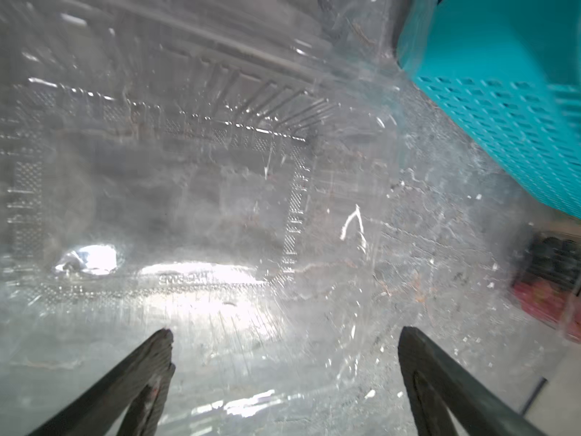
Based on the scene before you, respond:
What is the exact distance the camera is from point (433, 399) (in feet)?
0.274

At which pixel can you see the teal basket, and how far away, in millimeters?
(505,113), 139 millimeters

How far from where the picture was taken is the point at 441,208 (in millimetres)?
221

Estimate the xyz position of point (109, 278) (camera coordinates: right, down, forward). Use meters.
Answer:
(-0.091, 0.028, 0.123)

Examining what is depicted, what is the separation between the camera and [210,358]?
0.161 metres

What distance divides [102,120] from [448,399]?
158 millimetres

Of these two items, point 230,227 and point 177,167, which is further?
point 230,227

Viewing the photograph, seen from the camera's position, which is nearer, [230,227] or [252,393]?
[230,227]

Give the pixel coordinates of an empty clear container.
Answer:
(165, 180)

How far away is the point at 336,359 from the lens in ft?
0.707

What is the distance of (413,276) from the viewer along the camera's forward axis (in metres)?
0.230

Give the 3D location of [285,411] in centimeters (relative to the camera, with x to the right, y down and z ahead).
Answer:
(-0.4, 14.8, 20.5)

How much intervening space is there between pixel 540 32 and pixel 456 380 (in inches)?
4.55

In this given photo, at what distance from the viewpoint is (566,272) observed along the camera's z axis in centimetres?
31.6

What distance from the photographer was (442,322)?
276mm

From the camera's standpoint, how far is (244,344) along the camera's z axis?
169 mm

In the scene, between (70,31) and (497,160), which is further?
(497,160)

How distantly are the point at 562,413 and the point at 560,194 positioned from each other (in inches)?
26.96

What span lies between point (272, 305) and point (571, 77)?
178mm
